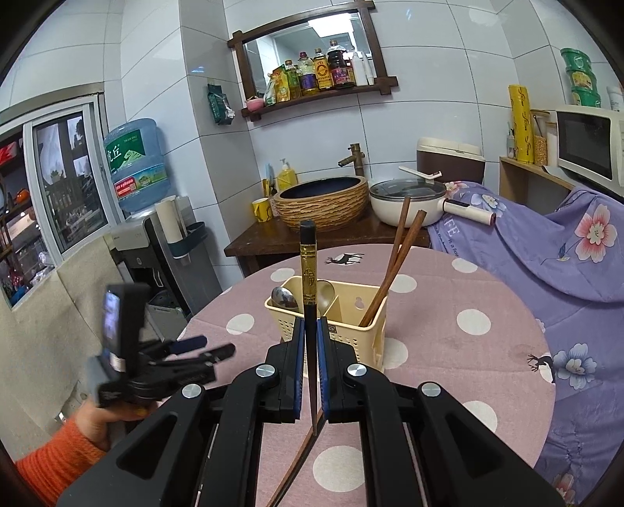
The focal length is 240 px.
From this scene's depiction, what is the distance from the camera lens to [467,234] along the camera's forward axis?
2.063 ft

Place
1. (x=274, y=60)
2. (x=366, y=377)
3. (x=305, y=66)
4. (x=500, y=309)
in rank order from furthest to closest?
(x=274, y=60) > (x=305, y=66) > (x=500, y=309) > (x=366, y=377)

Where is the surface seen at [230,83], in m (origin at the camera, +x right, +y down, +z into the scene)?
(-0.417, -0.916, 0.917)

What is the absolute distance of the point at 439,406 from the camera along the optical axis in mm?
53

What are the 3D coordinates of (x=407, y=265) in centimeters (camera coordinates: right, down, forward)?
(24.4, 0.7, 57.6)

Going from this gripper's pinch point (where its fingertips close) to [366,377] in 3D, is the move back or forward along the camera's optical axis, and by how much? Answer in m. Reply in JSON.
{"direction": "back", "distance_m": 0.059}

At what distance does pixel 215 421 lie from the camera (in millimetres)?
60

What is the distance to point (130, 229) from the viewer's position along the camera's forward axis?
74.2cm

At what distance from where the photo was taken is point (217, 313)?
0.561 metres

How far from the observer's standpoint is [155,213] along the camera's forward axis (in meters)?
0.765

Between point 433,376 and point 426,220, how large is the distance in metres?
0.545

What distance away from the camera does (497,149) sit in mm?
814

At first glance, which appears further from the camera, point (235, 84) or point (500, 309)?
point (235, 84)

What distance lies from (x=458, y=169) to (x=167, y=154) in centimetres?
123.2

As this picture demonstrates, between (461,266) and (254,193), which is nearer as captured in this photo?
(461,266)

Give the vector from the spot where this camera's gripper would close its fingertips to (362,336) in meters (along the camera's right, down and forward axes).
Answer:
(0.050, 0.040, 0.105)

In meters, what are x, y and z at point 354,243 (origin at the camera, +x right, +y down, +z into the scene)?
(0.141, -0.062, 0.779)

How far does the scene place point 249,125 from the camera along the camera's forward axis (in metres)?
1.099

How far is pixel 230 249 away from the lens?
3.111ft

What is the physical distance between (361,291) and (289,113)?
1.082 metres

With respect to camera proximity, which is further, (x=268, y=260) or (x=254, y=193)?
(x=254, y=193)

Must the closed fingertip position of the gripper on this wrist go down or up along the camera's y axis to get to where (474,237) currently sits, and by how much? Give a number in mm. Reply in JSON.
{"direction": "up", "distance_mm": 113}

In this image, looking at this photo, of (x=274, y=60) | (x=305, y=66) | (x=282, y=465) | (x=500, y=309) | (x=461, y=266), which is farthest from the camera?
(x=274, y=60)

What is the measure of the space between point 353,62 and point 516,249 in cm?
95.5

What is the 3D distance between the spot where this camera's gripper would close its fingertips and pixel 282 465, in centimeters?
25.1

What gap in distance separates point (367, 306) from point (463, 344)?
204mm

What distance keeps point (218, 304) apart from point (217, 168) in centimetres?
62.6
